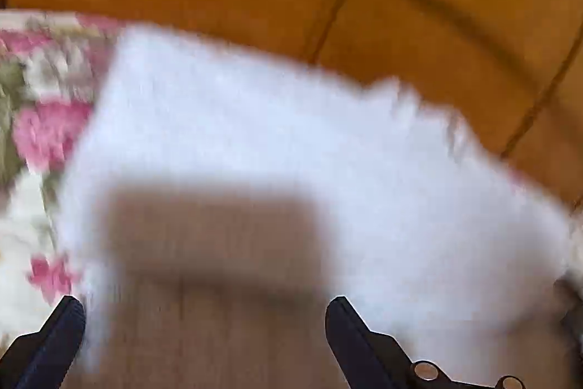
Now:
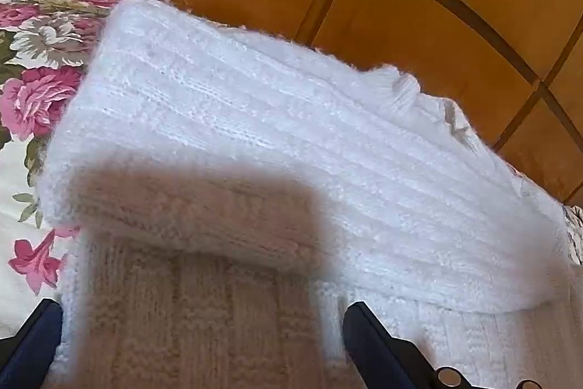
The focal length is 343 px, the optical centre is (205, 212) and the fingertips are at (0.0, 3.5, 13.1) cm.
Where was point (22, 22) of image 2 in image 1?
[35, 53]
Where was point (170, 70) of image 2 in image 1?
[174, 104]
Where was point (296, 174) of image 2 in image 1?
[290, 200]
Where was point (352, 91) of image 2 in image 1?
[349, 114]
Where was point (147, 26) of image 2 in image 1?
[152, 62]
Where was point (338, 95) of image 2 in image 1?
[334, 121]
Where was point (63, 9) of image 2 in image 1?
[73, 36]
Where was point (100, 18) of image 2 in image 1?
[108, 45]
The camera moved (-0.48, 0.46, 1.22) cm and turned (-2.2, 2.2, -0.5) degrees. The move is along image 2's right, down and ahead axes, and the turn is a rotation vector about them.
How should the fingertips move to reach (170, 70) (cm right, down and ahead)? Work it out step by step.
Same point in image 1: (174, 104)
Lens distortion: too large to triangulate
Estimated depth ≈ 14.1 cm
Right of the camera ≈ -1.6 cm
Down from the camera ≈ -6.2 cm
From the fingertips = (right, down, depth) − fingertips = (-1.6, -6.2, 14.1) − (0.0, 3.5, 13.1) = (-1.6, -9.7, 1.0) cm
Between the fingers? no
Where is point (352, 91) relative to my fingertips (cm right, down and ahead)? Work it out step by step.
Same point in image 1: (349, 114)
Lens distortion: too large to triangulate
Estimated depth ≈ 20.3 cm
Right of the camera ≈ 9.7 cm
Down from the camera ≈ -8.0 cm
From the fingertips = (right, down, depth) − fingertips = (9.7, -8.0, 20.3) − (0.0, 3.5, 13.1) = (9.7, -11.5, 7.2) cm
Between the fingers? no
